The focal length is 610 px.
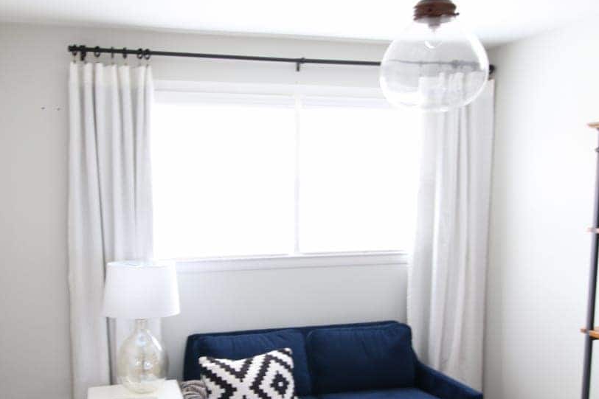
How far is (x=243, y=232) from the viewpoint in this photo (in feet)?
12.3

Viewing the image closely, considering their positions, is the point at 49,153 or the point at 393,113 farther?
the point at 393,113

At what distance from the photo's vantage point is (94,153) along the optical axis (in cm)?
332

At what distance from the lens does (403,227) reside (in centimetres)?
408

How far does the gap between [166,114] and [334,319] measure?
1.65m

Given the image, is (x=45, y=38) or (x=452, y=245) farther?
(x=452, y=245)

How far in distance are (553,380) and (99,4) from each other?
319 cm

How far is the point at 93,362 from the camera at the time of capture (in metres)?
3.31

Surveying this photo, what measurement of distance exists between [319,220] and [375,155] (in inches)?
22.1

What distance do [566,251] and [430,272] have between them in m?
0.86

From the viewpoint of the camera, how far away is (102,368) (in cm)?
331

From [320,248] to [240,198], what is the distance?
0.61m

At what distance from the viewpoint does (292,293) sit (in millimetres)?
3821

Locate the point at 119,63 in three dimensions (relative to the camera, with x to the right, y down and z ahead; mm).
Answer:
(-1003, -748, 3437)

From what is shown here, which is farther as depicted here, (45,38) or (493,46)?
(493,46)

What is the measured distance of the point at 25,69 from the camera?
3.31 metres

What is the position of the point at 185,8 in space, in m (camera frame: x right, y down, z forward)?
(-0.57, -0.94, 3.11)

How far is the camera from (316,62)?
381 cm

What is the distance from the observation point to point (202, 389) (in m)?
3.23

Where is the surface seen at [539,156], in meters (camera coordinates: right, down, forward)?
(1.40, -0.24, 3.71)

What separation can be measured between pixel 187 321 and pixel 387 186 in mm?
1557
